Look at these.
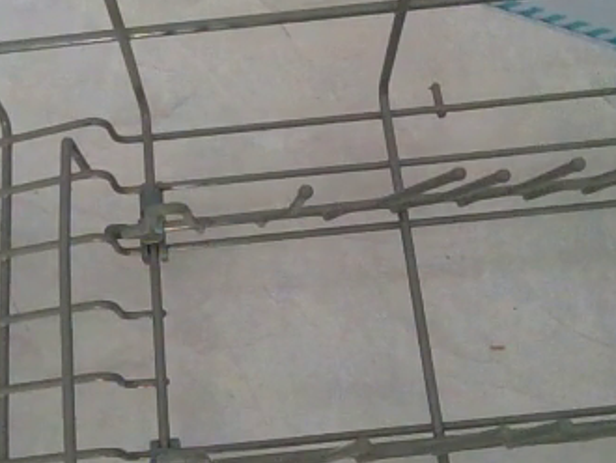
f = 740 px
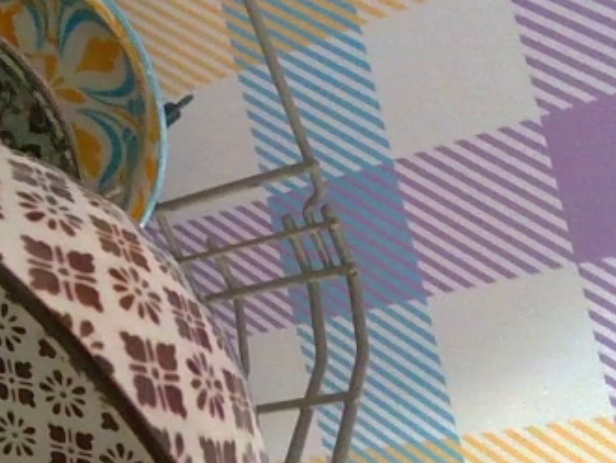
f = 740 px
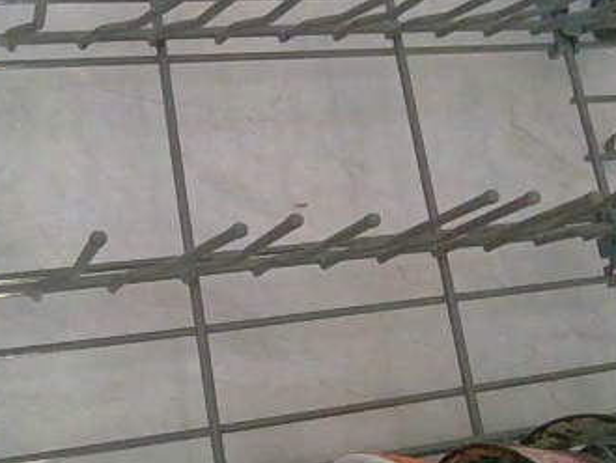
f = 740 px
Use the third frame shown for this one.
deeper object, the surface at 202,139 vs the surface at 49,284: surface at 202,139
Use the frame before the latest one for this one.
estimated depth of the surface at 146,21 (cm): 52
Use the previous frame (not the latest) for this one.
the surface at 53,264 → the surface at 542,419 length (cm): 41
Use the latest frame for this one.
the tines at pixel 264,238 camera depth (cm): 32
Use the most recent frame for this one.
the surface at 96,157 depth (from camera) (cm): 33
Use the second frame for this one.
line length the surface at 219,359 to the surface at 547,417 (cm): 39
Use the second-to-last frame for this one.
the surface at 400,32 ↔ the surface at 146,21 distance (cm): 18
